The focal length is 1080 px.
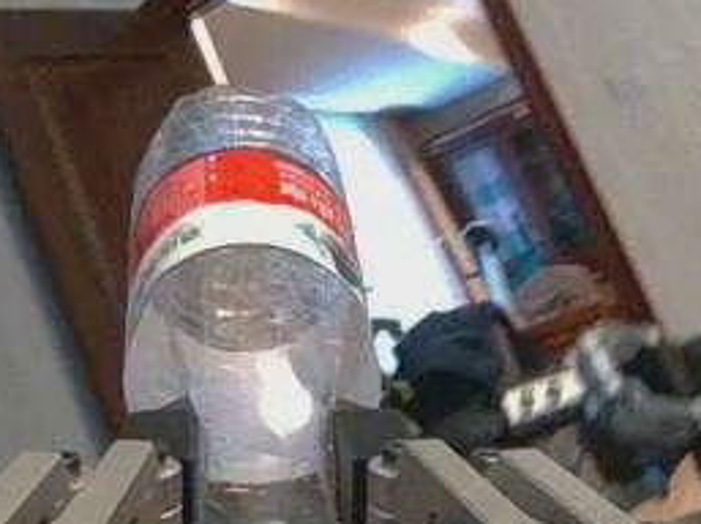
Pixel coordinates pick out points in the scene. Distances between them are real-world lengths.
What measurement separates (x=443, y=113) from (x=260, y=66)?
0.54 m

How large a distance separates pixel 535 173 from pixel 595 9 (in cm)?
41.8

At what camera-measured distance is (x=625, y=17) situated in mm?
2535

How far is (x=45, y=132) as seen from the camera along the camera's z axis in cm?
237.5

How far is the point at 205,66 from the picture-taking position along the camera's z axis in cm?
295.8

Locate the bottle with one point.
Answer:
[249, 255]

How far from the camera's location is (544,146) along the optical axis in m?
2.68

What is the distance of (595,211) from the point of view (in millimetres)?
2627

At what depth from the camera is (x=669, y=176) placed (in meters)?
2.55

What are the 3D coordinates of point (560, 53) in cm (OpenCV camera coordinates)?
(49.2, -49.8, 259.9)

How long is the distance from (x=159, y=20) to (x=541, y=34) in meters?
1.02

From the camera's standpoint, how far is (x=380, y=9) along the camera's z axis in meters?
2.82

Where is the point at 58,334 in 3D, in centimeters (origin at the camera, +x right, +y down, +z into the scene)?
(-64.0, 15.9, 231.4)

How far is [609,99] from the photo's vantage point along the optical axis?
2.58m
